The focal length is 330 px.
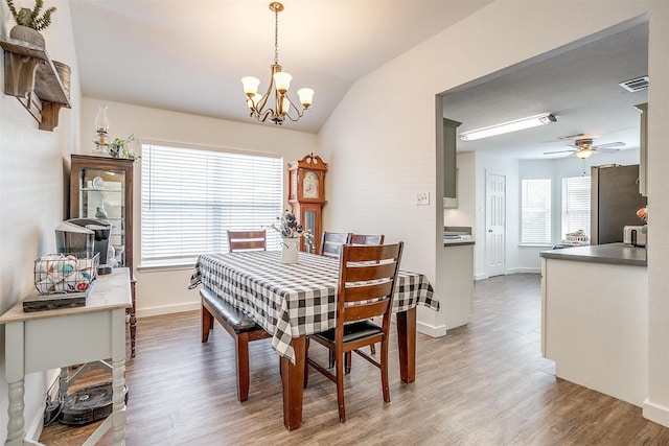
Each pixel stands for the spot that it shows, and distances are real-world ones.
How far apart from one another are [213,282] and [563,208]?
7.15 m

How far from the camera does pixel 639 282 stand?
2018mm

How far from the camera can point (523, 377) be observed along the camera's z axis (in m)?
2.36

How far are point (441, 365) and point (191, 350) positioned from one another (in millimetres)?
2062

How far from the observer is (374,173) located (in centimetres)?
391

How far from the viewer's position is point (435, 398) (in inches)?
81.7

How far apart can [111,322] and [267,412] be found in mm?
1045

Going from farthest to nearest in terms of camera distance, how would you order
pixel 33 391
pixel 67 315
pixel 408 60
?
1. pixel 408 60
2. pixel 33 391
3. pixel 67 315

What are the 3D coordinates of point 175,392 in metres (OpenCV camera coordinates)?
(-1.03, 1.10, 2.14)

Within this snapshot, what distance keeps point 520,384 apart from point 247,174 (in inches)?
149

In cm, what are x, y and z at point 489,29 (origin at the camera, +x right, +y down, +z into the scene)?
(124, -154, 264)

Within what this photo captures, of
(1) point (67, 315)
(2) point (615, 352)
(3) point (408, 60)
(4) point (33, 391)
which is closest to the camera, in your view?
(1) point (67, 315)

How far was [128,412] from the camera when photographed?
1.91m

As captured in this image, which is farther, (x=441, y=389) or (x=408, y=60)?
(x=408, y=60)

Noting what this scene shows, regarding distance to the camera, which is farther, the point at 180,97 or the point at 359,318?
the point at 180,97

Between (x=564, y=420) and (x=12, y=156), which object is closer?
(x=12, y=156)

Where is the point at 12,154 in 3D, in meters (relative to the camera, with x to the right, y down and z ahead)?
(-1.30, -0.28, 1.34)

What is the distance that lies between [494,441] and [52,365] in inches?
79.3

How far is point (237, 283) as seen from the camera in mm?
2150

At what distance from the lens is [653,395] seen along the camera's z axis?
183cm

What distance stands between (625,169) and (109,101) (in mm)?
5522

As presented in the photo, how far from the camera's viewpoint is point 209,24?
2.96m

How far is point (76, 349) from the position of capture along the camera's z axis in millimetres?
1300
